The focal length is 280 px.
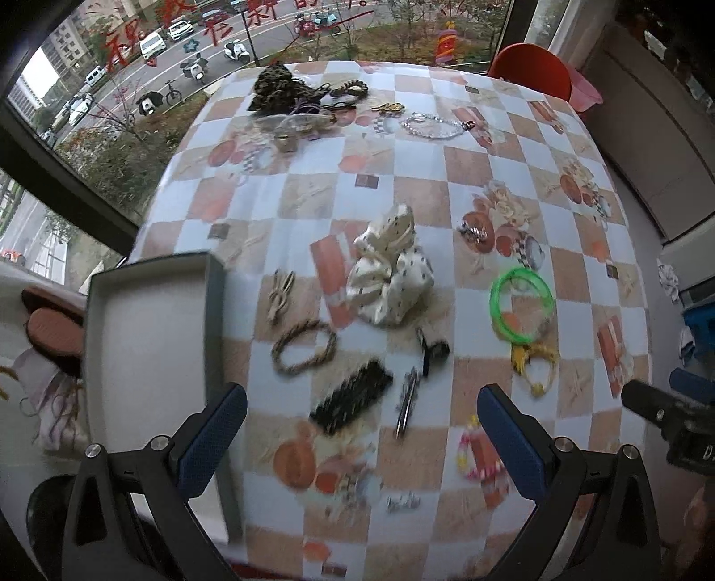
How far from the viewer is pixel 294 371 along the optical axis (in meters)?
0.24

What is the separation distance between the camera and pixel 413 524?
0.667 feet

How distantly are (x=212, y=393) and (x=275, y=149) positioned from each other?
30.0 cm

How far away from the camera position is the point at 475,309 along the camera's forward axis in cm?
25.4

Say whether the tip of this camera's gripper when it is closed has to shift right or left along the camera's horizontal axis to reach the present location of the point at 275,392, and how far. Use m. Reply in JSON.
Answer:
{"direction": "left", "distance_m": 0.079}

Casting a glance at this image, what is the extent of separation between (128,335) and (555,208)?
56.3cm

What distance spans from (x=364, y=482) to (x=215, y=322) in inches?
8.01

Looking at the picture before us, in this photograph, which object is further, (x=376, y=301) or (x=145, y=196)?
(x=145, y=196)

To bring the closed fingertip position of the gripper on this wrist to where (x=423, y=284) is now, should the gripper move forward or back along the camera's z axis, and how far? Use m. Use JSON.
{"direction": "forward", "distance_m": 0.097}

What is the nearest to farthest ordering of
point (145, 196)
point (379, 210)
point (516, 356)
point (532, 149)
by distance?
point (516, 356) < point (379, 210) < point (532, 149) < point (145, 196)

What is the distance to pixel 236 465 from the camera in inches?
8.65

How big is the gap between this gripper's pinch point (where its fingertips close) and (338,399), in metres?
0.11

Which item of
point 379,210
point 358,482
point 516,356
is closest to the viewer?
point 358,482

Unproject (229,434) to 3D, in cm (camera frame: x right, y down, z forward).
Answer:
(-5.2, 5.1, 9.2)

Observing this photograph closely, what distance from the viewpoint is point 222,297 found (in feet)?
0.83

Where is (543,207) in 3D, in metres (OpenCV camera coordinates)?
(0.236, -0.128, 0.284)

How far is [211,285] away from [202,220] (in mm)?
112

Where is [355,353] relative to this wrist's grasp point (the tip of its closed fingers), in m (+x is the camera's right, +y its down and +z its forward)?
(-0.004, 0.008, 0.116)

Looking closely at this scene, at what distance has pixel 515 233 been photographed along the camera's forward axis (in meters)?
0.27

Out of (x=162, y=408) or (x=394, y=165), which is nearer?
(x=162, y=408)

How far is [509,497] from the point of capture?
20.5 cm

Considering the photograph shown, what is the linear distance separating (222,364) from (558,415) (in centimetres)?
35.4

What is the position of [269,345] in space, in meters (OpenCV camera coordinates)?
(-0.086, 0.037, 0.249)

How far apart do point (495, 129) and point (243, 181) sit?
0.37 metres

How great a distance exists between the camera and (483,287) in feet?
0.85

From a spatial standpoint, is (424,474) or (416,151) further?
(416,151)

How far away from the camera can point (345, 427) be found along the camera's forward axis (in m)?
0.23
